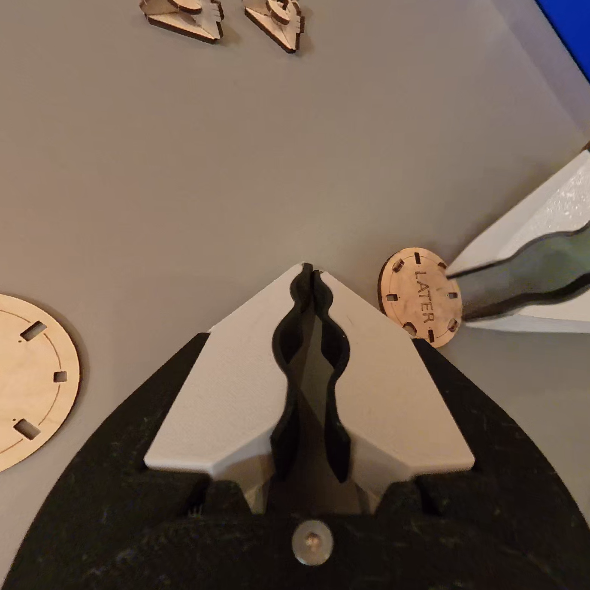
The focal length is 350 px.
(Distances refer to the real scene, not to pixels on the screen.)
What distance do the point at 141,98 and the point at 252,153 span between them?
1.83 inches

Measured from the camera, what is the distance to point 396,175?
0.188m

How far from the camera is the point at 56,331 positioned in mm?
114

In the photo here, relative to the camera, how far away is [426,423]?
6.9cm

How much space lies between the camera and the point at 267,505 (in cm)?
12.6

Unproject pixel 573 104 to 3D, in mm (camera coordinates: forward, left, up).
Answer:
(285, -240, 162)

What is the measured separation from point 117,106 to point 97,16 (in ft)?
0.128

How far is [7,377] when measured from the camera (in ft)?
0.351

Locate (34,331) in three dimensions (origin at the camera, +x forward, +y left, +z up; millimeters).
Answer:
(114, 81, -12)

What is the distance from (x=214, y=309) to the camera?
136 millimetres

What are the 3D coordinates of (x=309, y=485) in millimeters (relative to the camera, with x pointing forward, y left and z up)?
(133, -7, -75)

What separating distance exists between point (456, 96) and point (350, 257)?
0.496 ft

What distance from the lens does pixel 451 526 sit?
0.049 m

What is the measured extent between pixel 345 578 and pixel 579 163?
143mm

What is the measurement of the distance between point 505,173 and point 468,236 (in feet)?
0.223

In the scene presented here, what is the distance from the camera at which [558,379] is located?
20.0cm

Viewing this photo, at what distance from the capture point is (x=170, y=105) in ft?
0.491
